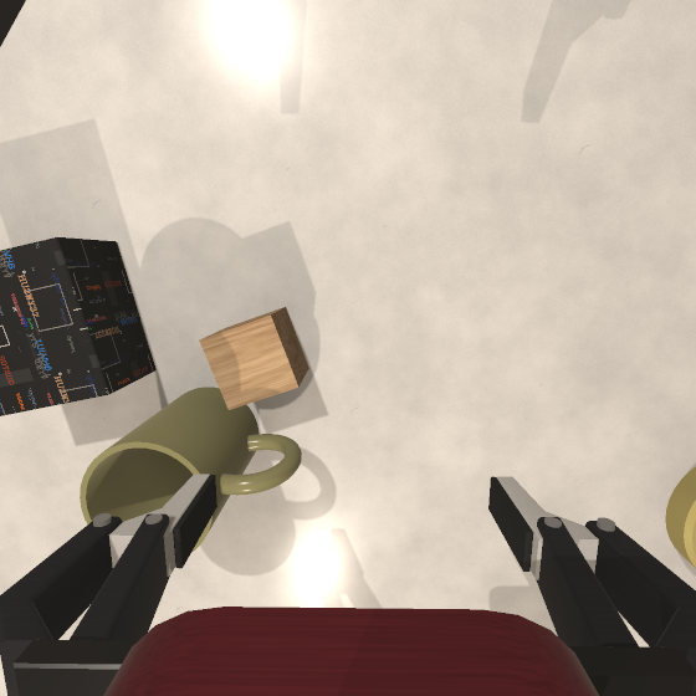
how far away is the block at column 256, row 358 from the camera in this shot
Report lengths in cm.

About 23.5 cm

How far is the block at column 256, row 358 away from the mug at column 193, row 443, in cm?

About 5.4 cm

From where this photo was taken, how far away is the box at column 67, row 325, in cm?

About 22.4 cm

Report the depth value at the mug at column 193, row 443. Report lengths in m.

About 0.212 m

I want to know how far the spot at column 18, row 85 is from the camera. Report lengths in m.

About 0.252 m

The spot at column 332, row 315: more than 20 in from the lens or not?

Nope

